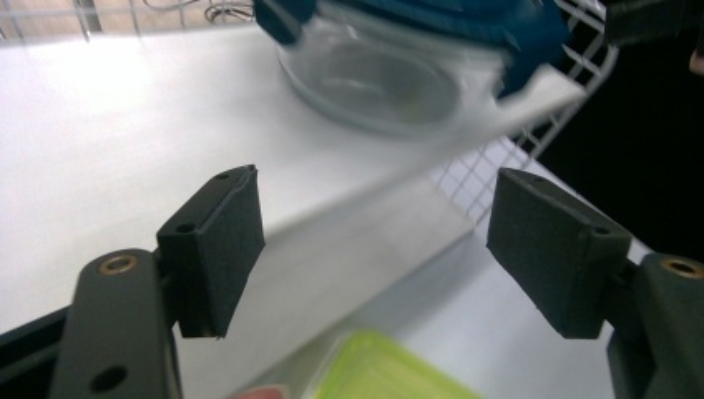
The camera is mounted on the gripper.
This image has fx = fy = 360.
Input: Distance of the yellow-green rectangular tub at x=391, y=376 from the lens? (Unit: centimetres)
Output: 26.3 centimetres
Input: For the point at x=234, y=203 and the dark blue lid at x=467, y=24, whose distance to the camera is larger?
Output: the dark blue lid at x=467, y=24
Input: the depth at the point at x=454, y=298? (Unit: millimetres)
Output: 373 millimetres
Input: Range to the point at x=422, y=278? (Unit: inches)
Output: 14.9 inches
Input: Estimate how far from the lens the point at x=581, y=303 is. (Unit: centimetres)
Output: 7.7 centimetres
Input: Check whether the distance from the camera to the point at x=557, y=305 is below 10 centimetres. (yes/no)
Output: yes
